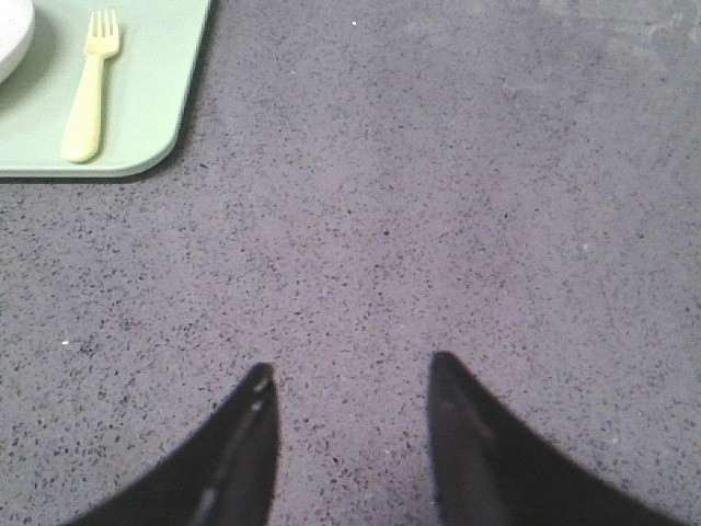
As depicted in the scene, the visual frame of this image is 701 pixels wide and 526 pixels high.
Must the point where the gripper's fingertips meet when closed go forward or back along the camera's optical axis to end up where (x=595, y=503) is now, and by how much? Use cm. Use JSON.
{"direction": "back", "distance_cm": 5.4}

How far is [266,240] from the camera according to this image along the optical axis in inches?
12.04

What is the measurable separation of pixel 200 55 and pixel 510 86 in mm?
234

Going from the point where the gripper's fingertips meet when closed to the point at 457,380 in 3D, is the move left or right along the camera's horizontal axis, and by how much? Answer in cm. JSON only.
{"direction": "right", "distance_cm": 1.7}

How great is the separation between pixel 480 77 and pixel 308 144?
14.7 cm

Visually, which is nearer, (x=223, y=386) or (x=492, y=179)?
(x=223, y=386)

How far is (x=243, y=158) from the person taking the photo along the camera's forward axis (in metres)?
0.35

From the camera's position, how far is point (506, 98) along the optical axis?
389 mm

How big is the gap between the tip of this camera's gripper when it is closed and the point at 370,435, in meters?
0.13

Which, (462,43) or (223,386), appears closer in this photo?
(223,386)

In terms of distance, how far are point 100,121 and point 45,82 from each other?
0.07 metres

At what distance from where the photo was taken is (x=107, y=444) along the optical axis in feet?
0.77

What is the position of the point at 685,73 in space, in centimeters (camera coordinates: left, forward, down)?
(-25.5, 41.0, -13.3)

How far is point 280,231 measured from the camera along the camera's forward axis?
310mm

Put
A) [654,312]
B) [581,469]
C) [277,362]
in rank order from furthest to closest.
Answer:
[654,312]
[277,362]
[581,469]

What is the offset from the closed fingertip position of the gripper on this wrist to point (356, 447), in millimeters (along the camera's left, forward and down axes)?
(-1, 120, 54)

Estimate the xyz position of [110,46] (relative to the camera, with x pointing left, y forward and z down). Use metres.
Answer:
(0.181, 0.415, -0.155)

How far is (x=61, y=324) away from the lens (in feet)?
0.89

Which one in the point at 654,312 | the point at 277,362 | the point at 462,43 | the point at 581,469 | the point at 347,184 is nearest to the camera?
the point at 581,469

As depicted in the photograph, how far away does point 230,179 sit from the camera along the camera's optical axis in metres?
0.34

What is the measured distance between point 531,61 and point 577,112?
64 millimetres

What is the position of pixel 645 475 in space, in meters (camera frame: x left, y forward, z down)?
(-0.127, 0.232, 0.096)

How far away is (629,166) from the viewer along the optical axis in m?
0.35

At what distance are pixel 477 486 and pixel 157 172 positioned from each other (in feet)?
1.00

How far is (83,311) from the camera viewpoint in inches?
10.88

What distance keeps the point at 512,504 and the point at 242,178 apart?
29.5cm

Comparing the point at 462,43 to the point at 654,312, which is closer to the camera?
the point at 654,312
